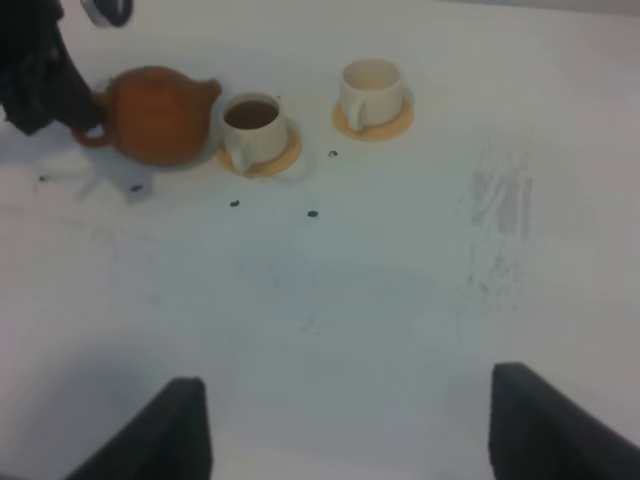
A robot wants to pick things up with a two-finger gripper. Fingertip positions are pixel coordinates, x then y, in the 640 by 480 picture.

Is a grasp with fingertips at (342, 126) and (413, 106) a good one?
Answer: Yes

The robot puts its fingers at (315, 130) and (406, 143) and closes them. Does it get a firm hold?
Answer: No

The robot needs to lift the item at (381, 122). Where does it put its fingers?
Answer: [[329, 97], [416, 105]]

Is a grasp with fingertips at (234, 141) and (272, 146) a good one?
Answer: No

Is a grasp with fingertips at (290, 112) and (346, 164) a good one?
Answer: No

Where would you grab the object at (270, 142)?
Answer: [[212, 145], [299, 129]]

